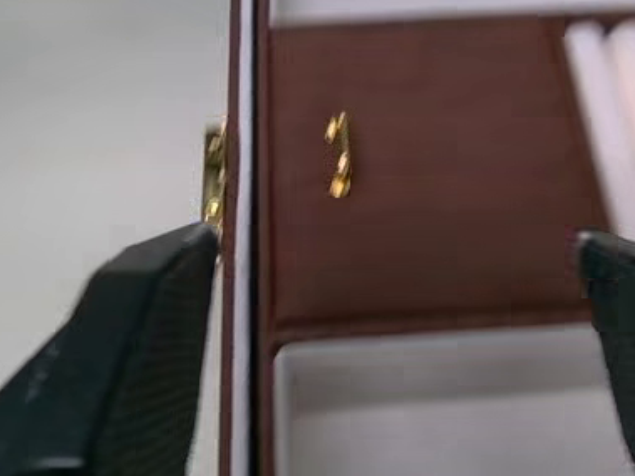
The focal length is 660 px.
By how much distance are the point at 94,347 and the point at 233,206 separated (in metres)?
0.093

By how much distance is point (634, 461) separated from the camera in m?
0.087

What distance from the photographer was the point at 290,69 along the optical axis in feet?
0.563

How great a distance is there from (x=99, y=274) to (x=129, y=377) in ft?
0.060

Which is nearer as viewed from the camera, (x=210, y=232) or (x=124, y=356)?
(x=124, y=356)

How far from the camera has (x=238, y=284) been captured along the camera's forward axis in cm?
14.6

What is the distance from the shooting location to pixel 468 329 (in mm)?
132

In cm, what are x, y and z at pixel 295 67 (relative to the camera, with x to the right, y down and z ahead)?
(-0.6, -4.5, 17.2)

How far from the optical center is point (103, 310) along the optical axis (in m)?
0.071

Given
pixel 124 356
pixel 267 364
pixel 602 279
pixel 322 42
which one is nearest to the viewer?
pixel 124 356

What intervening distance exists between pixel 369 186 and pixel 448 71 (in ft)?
0.134

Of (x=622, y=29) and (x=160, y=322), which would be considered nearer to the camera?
(x=160, y=322)

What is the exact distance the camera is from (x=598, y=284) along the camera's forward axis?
9.6 centimetres

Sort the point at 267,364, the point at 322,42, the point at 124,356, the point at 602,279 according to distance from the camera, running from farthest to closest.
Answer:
the point at 322,42
the point at 267,364
the point at 602,279
the point at 124,356

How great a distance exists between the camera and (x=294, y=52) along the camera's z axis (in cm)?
17.4

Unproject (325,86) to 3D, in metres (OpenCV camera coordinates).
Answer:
(0.002, -0.039, 0.168)

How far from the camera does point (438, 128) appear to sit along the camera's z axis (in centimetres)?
16.1

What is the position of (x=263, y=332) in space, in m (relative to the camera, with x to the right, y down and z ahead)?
(-0.011, 0.020, 0.141)

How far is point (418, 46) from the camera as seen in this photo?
0.563 ft

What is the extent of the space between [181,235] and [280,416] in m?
0.056

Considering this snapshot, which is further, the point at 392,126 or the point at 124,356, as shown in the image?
the point at 392,126

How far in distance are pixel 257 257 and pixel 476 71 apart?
76 mm
